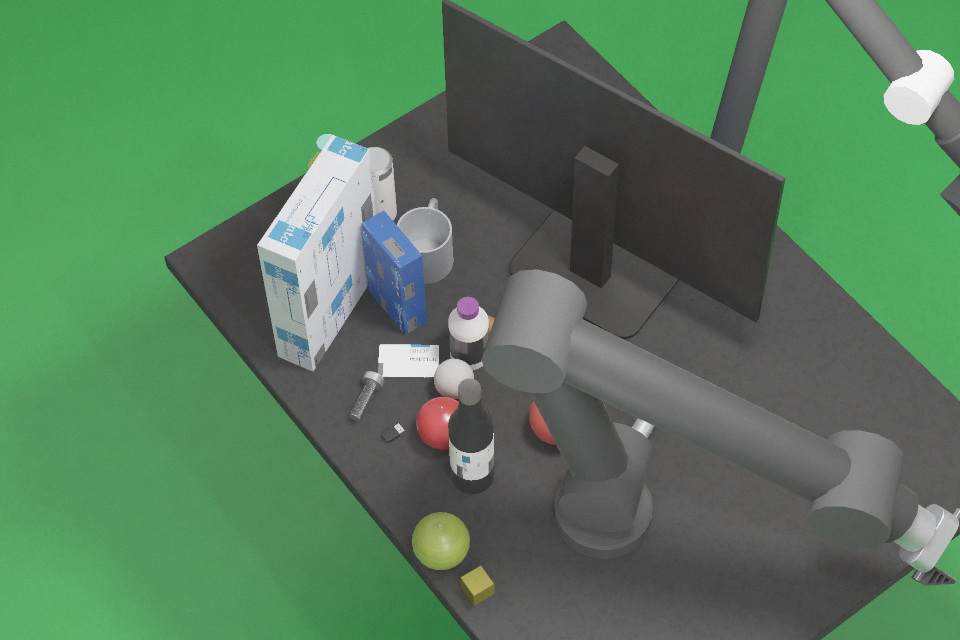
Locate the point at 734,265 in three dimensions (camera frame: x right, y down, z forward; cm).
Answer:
(34.4, -7.4, 269.5)

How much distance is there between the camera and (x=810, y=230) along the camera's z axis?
12.539 feet

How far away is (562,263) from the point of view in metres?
2.926

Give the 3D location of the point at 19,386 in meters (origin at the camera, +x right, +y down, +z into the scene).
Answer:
(-0.844, 0.122, 3.658)

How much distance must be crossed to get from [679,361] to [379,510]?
0.482m

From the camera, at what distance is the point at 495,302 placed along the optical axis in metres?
2.902

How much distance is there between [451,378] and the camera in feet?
9.092

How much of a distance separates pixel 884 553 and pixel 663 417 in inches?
18.89

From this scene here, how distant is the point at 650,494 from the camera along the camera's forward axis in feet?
8.833

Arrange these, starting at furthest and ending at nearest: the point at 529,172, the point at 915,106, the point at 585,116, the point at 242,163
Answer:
1. the point at 242,163
2. the point at 529,172
3. the point at 585,116
4. the point at 915,106

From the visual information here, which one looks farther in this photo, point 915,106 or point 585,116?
point 585,116

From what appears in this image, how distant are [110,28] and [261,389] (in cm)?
94.5

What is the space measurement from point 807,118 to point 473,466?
157.8cm

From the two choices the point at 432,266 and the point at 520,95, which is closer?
the point at 520,95

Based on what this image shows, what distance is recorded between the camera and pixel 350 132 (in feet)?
13.018

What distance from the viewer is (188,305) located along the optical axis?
3.749 meters

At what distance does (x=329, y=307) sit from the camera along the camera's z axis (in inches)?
110.32
